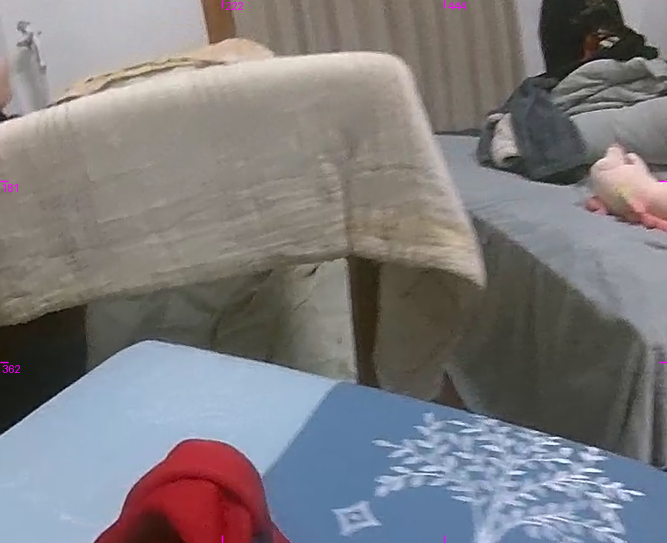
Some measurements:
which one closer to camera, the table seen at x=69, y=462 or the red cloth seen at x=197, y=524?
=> The red cloth.
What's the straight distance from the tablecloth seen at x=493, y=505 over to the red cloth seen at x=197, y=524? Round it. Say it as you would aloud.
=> Twelve inches.
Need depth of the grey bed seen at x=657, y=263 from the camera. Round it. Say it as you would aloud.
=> Thirty-four inches.
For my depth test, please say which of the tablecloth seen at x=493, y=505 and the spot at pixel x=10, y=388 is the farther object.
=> The spot at pixel x=10, y=388.
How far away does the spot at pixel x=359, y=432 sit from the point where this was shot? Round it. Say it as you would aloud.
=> Seventeen inches.
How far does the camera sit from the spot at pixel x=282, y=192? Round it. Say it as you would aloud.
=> Twenty-seven inches.
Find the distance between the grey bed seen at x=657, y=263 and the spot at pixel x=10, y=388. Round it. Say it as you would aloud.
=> Sixty-nine inches.
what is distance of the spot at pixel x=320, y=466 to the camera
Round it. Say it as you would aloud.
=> Fifteen inches.
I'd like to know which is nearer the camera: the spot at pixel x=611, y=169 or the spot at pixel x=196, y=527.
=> The spot at pixel x=196, y=527.
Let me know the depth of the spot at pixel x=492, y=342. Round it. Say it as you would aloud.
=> Forty-eight inches.
